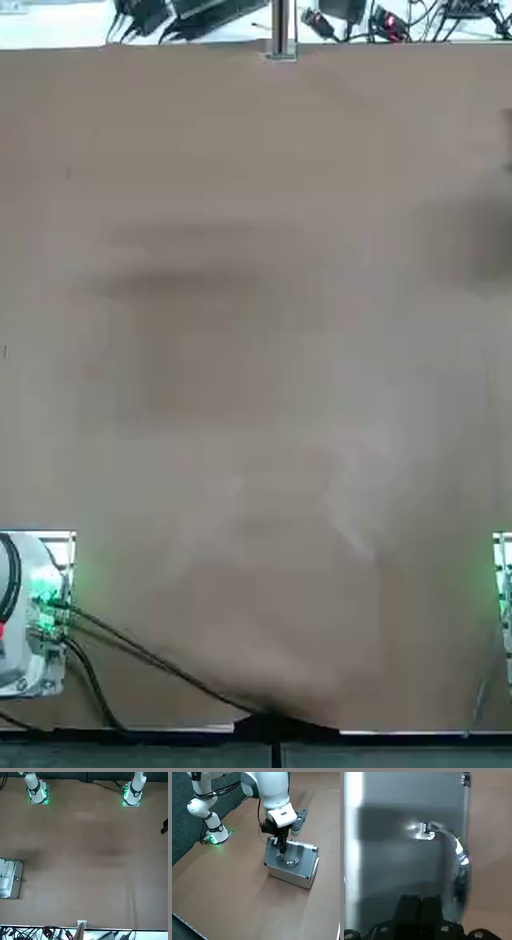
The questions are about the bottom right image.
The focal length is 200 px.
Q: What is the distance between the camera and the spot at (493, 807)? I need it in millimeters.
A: Close to 389 millimeters.
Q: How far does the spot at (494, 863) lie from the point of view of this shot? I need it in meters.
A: Close to 0.407 meters.
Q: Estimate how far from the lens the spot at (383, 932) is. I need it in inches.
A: 4.0 inches.
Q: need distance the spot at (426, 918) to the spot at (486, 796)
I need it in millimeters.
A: roughly 330 millimeters
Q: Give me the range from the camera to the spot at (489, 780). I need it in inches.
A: 15.0 inches.
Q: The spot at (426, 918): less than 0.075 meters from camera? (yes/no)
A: no
